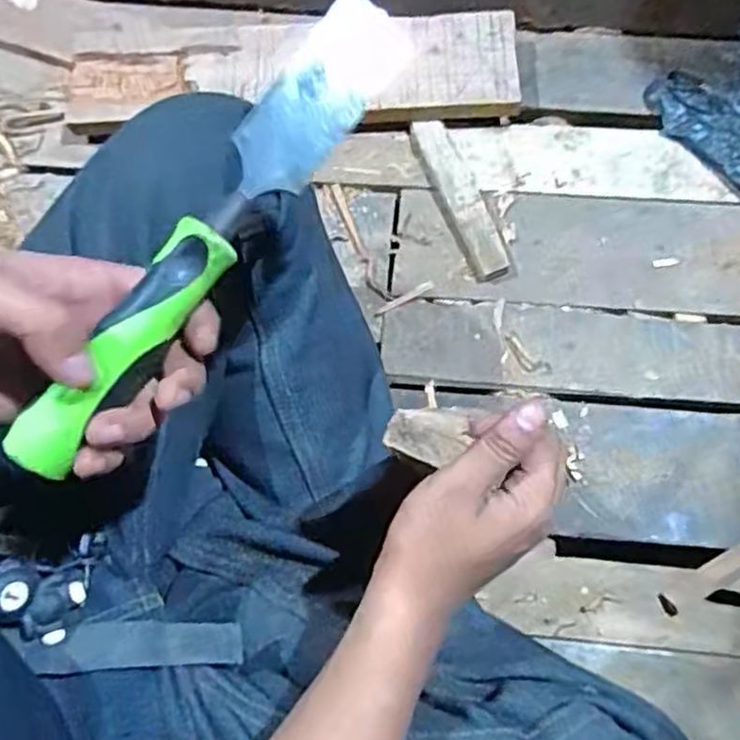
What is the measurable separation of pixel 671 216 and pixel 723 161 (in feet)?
0.247

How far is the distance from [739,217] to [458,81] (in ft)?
1.067

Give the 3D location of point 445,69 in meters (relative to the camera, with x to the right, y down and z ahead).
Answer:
(0.081, -0.317, 0.760)

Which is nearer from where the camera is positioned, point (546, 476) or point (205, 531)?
point (546, 476)

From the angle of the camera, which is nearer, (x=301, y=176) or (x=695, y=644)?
(x=301, y=176)

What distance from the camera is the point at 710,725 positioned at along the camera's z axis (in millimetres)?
548

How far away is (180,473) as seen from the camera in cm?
54.0

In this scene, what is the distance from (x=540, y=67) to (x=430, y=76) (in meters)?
0.138

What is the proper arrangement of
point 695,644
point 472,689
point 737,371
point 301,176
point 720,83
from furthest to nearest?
point 720,83
point 737,371
point 695,644
point 472,689
point 301,176

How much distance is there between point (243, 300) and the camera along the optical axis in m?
0.484

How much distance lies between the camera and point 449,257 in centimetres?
73.1

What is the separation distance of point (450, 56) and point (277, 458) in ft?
1.620

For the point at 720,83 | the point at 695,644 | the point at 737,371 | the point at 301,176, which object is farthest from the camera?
the point at 720,83

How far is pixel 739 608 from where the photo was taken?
582mm

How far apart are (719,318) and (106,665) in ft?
1.987

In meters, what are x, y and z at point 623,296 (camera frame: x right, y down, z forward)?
(0.254, -0.073, 0.695)

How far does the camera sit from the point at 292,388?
20.00 inches

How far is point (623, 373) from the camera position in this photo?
2.193 feet

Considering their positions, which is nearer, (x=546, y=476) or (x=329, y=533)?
(x=546, y=476)

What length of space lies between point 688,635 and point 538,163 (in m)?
0.490

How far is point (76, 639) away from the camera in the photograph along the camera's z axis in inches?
15.43

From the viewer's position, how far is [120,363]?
0.310 meters

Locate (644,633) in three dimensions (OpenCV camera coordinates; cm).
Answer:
(23.5, 22.7, 58.2)
